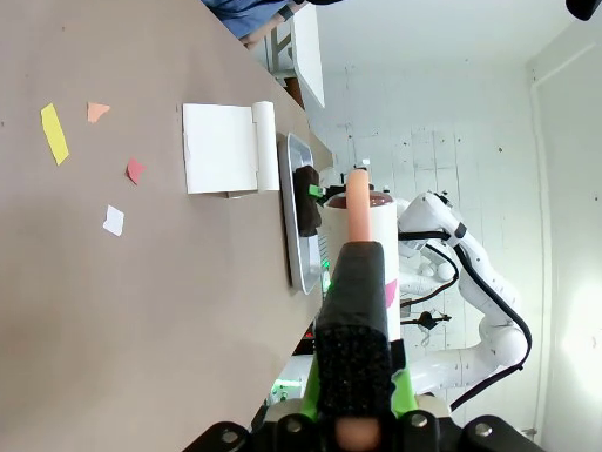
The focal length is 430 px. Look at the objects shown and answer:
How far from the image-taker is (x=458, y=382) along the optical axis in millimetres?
1003

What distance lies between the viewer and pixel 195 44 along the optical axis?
0.494m

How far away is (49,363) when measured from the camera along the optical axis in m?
0.233

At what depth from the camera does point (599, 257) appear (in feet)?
8.218

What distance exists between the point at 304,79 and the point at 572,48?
8.088 ft

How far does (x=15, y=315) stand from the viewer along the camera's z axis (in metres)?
0.211

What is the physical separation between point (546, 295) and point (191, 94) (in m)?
3.963

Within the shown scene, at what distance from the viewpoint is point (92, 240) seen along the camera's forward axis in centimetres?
29.4

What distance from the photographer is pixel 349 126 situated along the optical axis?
4.006 m

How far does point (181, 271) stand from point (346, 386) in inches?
14.01

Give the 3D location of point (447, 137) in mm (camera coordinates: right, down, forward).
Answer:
(1357, -826, 3758)

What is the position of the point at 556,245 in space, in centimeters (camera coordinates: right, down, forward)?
(222.7, 16.6, 326.4)

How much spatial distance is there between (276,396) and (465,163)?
323.9 centimetres

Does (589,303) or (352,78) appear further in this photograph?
(352,78)

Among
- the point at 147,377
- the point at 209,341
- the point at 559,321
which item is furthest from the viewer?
the point at 559,321

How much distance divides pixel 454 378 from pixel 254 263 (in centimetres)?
66.3

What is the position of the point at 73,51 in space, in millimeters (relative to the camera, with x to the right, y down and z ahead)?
(-172, -131, 270)

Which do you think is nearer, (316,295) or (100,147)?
(100,147)

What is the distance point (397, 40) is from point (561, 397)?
3441 mm

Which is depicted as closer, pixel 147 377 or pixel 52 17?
pixel 52 17

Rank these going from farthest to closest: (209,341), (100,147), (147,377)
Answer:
(209,341), (147,377), (100,147)

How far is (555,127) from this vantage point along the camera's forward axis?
308.2 cm

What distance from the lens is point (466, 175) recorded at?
3.726m
